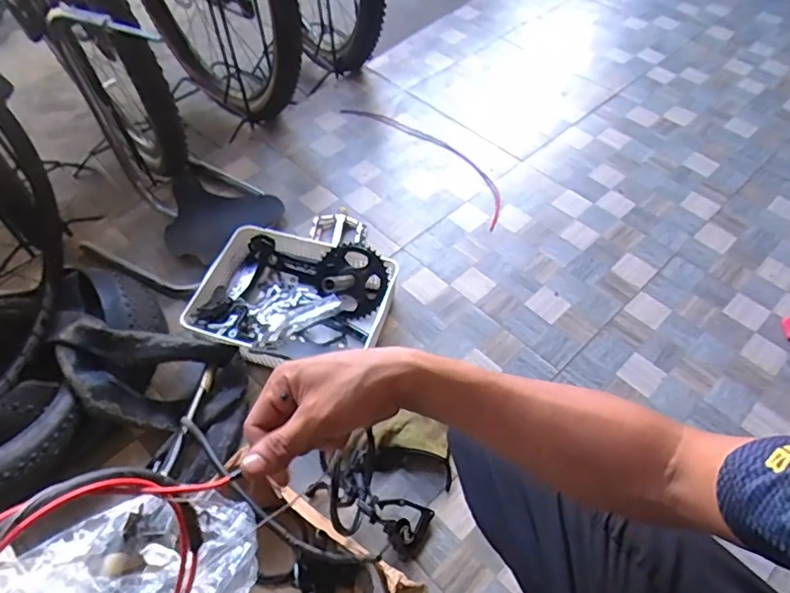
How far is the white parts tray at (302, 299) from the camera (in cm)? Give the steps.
Opposite edges: (183, 311), (395, 284)
Real span ≈ 39.0 cm
Apparent span = sqrt((395 - 183)^2 + (311 - 284)^2) = 214 px
Focal length ≈ 550 px
Distance = focal length * real span / apparent span = 550 * 39.0 / 214 = 100.2 cm
